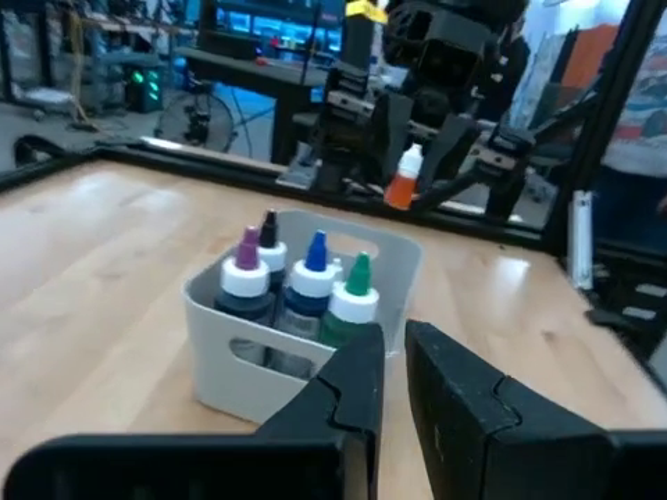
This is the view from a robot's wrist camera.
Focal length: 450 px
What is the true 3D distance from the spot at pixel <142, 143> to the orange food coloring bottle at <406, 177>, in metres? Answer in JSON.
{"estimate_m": 0.579}
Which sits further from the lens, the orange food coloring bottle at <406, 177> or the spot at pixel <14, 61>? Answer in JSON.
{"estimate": "spot at pixel <14, 61>"}
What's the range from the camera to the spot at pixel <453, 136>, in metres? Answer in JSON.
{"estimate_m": 0.354}
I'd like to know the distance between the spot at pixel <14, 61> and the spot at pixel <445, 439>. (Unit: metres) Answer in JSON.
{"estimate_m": 4.968}
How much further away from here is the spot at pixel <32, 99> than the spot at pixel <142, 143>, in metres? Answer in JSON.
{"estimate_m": 2.886}
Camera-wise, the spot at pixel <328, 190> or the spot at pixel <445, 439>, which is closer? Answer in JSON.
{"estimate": "spot at pixel <445, 439>"}
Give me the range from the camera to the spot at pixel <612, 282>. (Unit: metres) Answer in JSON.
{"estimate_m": 0.694}
